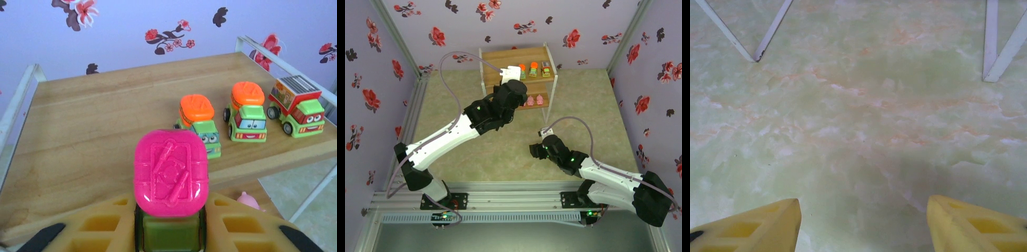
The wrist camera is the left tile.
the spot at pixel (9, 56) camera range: 46.5 cm
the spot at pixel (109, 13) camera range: 43.6 cm
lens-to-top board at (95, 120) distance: 20.8 cm
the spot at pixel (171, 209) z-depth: 6.5 cm
